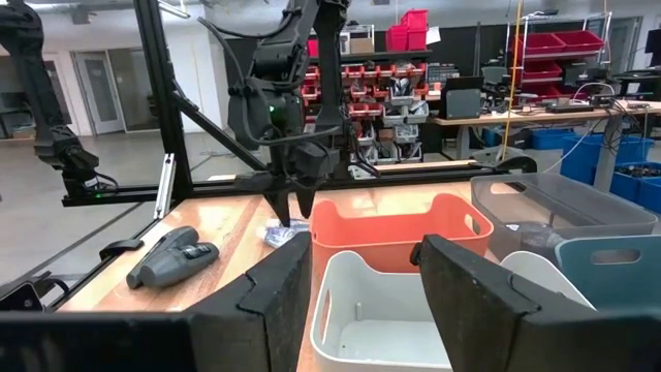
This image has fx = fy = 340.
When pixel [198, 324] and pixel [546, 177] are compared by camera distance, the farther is pixel [546, 177].
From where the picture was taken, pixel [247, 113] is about 449 mm away.
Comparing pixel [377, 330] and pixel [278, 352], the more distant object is pixel [377, 330].
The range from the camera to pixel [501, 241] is 450 mm.
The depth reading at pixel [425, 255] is 97 mm.
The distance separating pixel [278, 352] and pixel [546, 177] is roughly 679 mm.
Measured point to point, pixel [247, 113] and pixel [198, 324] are 441 mm apart.
